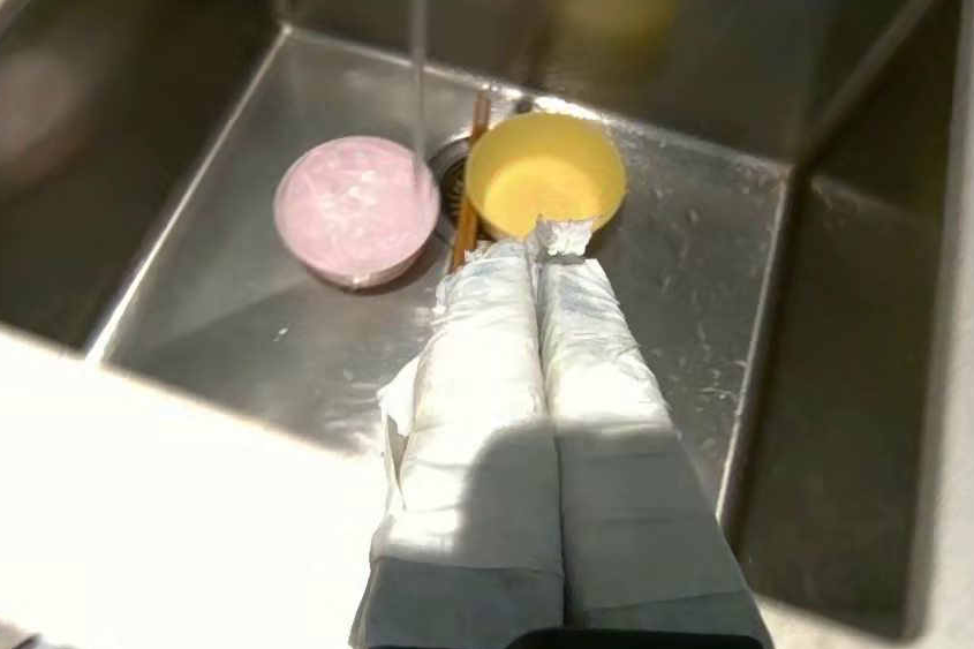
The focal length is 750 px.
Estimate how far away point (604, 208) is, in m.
0.583
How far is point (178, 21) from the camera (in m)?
0.557
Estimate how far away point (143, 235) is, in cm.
59.3
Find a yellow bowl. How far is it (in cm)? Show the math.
Pixel: (543, 171)
Endpoints: (466, 181), (623, 164)
Apparent span = sqrt((623 - 466)^2 + (181 - 164)^2) = 158 px
Physical span: about 12.6 cm
Distance = focal length * physical span / apparent span = 750 * 12.6 / 158 = 59.8 cm
